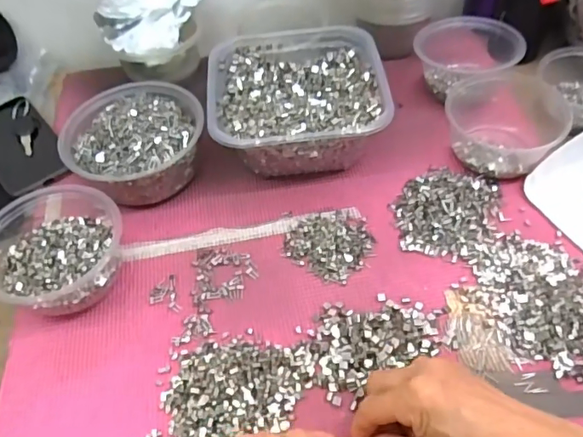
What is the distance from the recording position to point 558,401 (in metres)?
0.37

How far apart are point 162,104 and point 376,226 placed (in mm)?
250

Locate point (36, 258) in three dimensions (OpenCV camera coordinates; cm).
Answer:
(-21.7, 3.4, 44.8)

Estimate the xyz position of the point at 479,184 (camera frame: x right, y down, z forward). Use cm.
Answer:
(18.2, -3.3, 49.1)

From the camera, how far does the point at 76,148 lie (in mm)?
503

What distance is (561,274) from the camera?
0.43 meters

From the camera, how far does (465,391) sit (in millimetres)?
308

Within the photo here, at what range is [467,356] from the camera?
0.40 m

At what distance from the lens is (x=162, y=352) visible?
1.382 feet

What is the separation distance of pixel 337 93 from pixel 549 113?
0.752 feet

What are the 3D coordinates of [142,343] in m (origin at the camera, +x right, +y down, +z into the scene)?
(-0.122, 0.103, 0.429)

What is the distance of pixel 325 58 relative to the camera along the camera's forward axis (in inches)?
22.36

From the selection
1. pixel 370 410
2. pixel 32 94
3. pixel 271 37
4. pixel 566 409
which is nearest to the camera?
pixel 370 410

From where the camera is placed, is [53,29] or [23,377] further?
[53,29]

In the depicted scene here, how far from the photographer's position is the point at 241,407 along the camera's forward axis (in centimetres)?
38.2

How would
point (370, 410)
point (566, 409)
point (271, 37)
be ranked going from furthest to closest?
1. point (271, 37)
2. point (566, 409)
3. point (370, 410)

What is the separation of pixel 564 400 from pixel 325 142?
11.18 inches

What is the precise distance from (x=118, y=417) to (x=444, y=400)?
0.24 metres

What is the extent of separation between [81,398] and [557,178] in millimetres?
463

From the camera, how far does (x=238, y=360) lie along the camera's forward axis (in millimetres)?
402

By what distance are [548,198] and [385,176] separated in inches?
6.18

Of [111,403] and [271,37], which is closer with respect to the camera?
[111,403]
